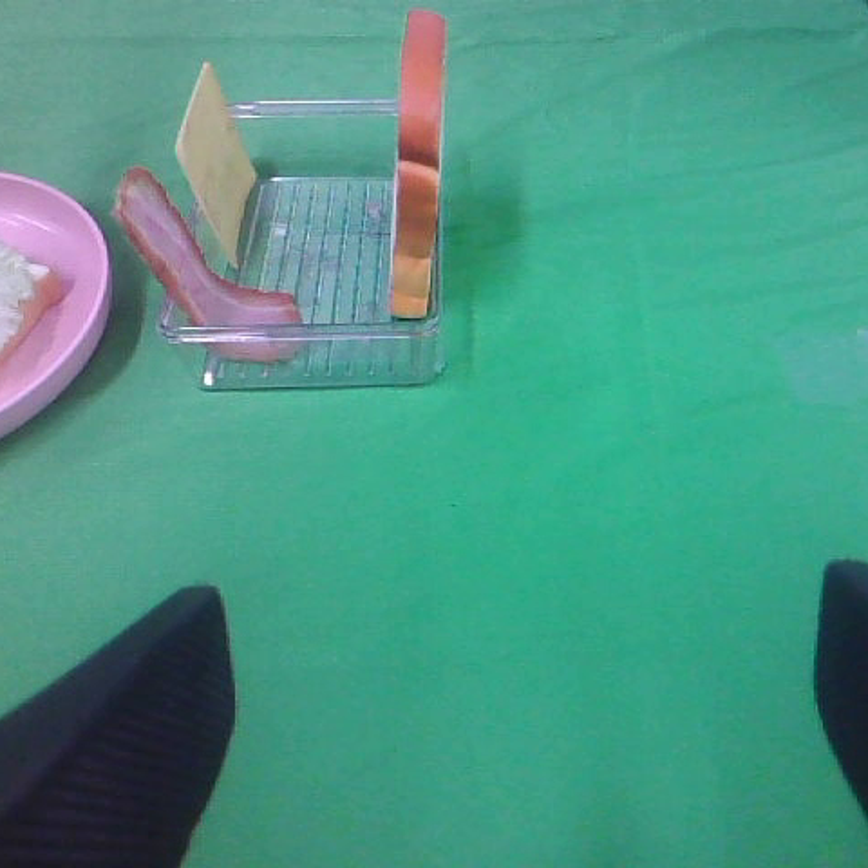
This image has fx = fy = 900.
<question>State whether the bacon @ column 145, row 212 appears left or right of the gripper.</question>
<answer>left</answer>
<question>How far in front of the tool tip does the bacon @ column 145, row 212 sit along the tool axis, ignoring sideways offset, in inches?</question>
<answer>12.3</answer>
